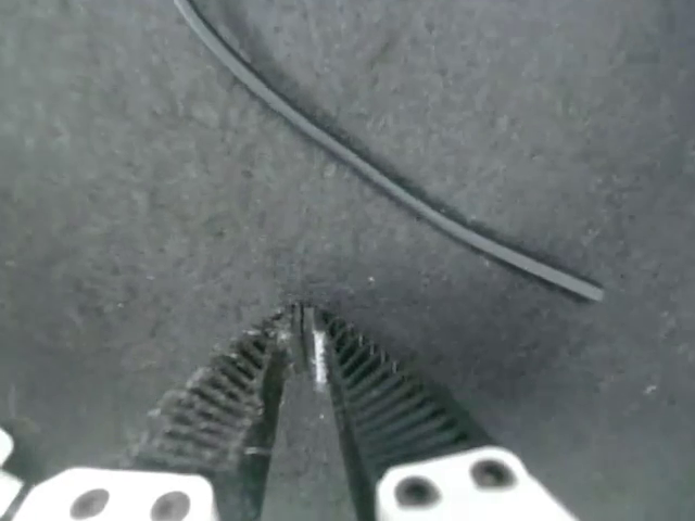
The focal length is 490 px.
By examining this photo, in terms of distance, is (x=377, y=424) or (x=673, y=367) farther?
(x=673, y=367)

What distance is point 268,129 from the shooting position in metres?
0.107

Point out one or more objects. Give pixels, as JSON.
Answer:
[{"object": "thin black cord", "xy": [381, 182]}]

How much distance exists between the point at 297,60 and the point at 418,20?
2.6 cm

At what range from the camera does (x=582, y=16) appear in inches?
3.91

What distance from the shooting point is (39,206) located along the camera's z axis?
0.367 feet

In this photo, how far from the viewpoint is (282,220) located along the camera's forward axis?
113 mm

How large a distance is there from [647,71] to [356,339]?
0.272ft

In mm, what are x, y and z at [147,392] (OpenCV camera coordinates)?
(-49, 35, 126)

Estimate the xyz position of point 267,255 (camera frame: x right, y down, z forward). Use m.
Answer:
(-0.017, 0.001, 0.115)

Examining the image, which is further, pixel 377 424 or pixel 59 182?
pixel 59 182

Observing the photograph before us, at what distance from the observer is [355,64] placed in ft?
0.338

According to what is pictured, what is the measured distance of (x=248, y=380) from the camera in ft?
0.318

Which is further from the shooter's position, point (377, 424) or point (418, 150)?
point (418, 150)

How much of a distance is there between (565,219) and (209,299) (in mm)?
85

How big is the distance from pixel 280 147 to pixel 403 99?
0.028m

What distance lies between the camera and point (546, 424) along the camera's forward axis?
5.02 inches

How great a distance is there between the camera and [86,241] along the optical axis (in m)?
0.115
